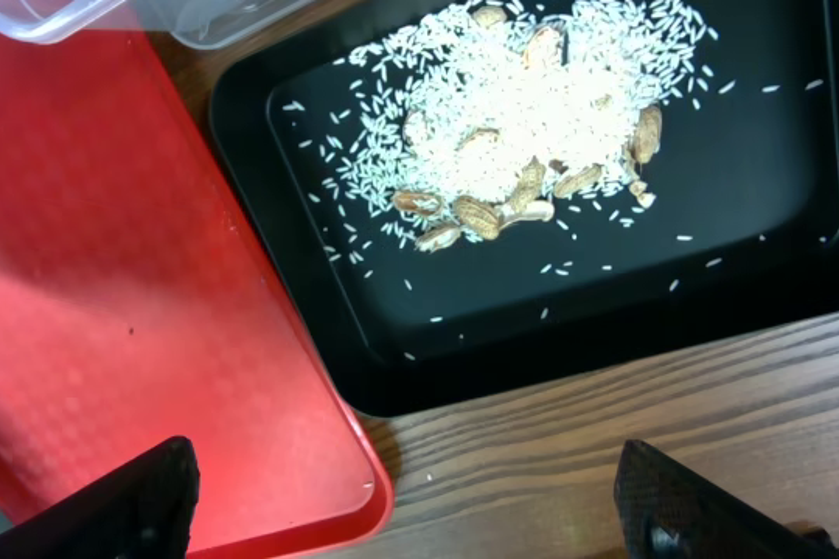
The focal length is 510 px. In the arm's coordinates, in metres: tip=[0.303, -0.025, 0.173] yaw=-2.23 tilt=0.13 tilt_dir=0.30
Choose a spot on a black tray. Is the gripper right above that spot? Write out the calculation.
Black tray: pixel (749, 180)
Going straight down, the gripper lands at: (444, 228)
Offset right in the image ≈ 0.143 m
Offset up in the image ≈ 0.027 m
Image right, in the arm's axes = (cos(yaw), sin(yaw)) = (cos(-2.23), sin(-2.23)) = (-0.612, -0.790)
Image up, in the arm's axes = (-sin(yaw), cos(yaw)) = (0.790, -0.612)
Move = offset right × image right + offset up × image up = 0.143 × (-0.612, -0.790) + 0.027 × (0.790, -0.612) = (-0.066, -0.129) m
New position = tip + move = (0.303, -0.025) + (-0.066, -0.129) = (0.237, -0.154) m
Distance to move = √((-0.066)² + (-0.129)²) = 0.145 m
Lined up (within 0.02 m)? 0.145 ≥ 0.02, so no
